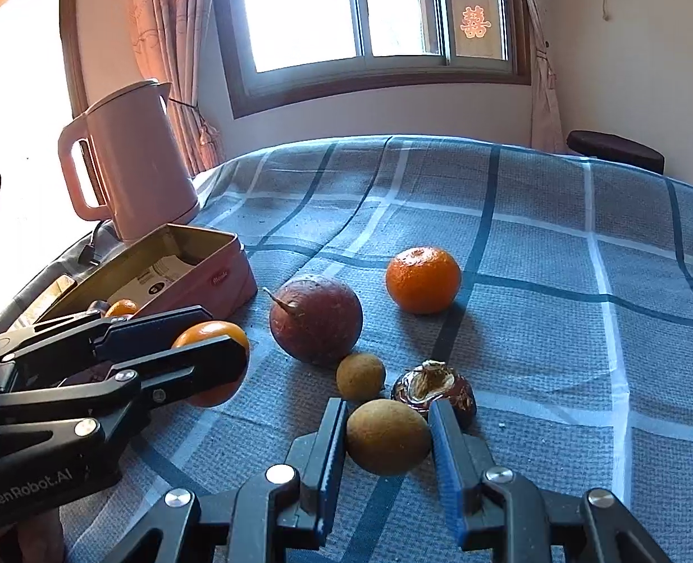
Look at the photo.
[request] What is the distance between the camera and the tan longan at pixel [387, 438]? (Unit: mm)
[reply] approx. 97 mm
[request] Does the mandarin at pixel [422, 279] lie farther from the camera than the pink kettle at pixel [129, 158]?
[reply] no
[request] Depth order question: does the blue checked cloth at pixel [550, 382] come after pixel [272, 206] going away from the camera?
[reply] no
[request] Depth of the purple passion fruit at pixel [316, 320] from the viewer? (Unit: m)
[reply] approx. 0.171 m
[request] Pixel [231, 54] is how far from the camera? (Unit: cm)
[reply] approx. 97.4 cm
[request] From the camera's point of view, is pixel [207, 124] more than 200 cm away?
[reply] no
